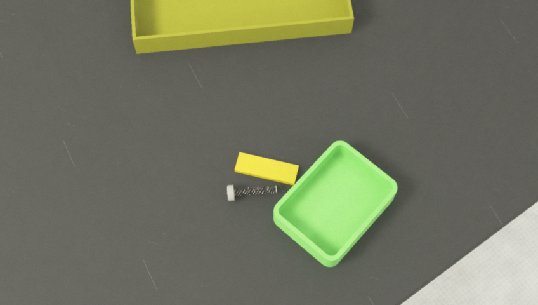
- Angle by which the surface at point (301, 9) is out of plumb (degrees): 90°
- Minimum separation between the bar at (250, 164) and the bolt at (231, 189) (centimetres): 0.9 centimetres
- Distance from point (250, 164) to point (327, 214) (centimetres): 11.1 centimetres
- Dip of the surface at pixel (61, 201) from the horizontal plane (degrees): 0°
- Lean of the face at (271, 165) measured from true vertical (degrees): 90°
